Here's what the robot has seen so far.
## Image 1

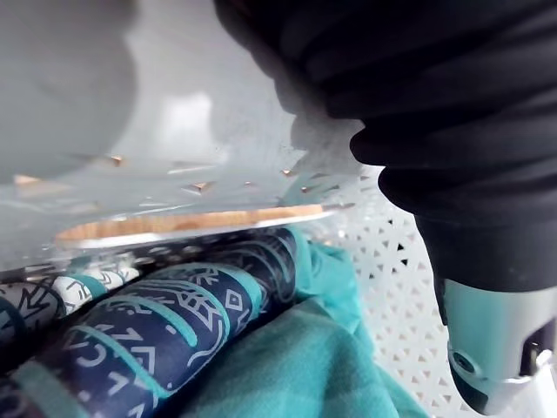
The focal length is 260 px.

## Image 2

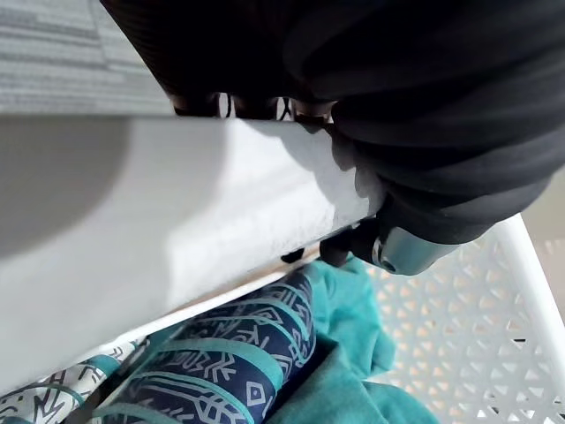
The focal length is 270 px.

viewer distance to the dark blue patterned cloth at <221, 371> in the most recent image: 10.6 centimetres
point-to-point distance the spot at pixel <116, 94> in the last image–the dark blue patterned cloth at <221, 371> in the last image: 66.8 centimetres
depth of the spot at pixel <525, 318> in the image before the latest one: 10.6 centimetres
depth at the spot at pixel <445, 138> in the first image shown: 6.5 centimetres
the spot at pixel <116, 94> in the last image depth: 57.3 centimetres
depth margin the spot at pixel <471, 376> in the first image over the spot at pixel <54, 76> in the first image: 10.0 centimetres
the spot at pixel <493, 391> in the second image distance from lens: 17.1 centimetres
